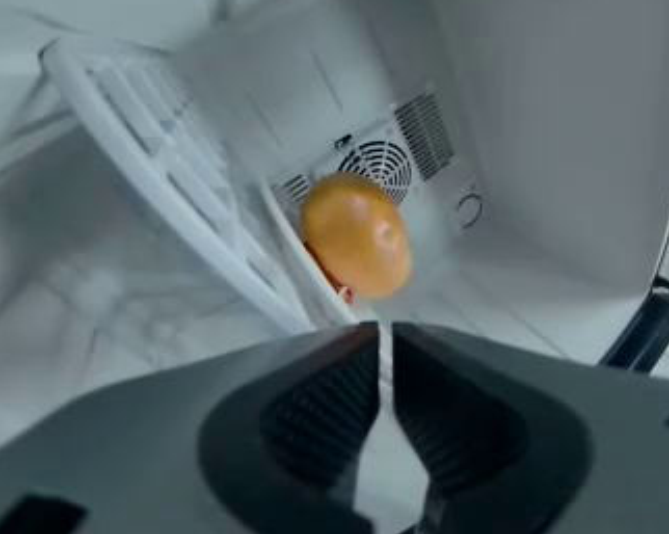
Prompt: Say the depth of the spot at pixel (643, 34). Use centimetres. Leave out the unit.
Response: 8.7

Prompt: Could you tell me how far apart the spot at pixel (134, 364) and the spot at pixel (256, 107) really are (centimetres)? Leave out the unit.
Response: 22.5

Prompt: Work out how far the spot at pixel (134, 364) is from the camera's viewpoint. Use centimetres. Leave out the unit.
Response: 24.6

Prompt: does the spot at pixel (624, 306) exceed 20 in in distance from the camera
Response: no

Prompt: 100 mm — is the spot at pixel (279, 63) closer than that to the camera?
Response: no

